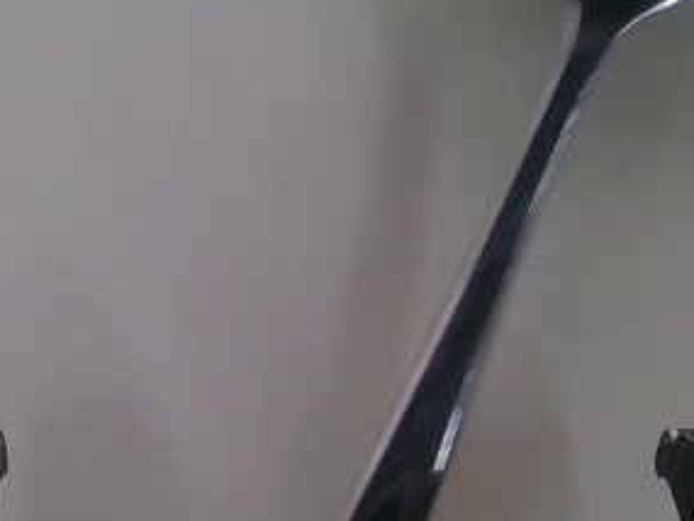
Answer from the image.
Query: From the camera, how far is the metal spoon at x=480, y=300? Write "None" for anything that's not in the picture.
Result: 122 millimeters
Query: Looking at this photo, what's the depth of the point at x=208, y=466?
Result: 112 millimeters
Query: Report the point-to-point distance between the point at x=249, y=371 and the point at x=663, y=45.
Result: 71 millimeters
